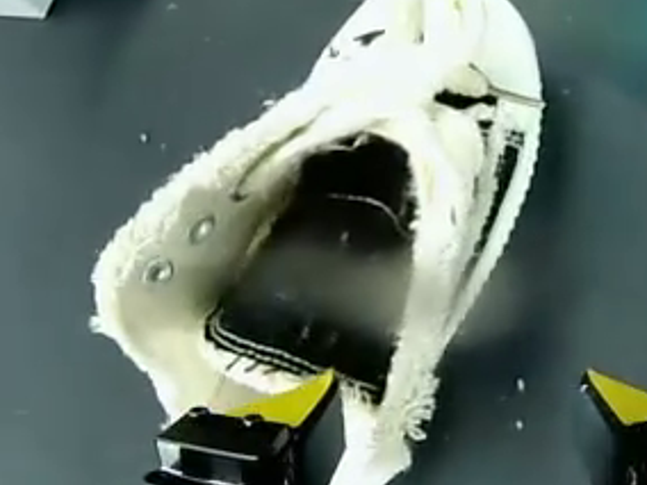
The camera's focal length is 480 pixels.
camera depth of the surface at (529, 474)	193 millimeters
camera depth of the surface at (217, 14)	231 millimeters
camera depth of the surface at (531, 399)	194 millimeters
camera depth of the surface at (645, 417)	74 millimeters
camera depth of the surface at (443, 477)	200 millimeters
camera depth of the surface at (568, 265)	194 millimeters
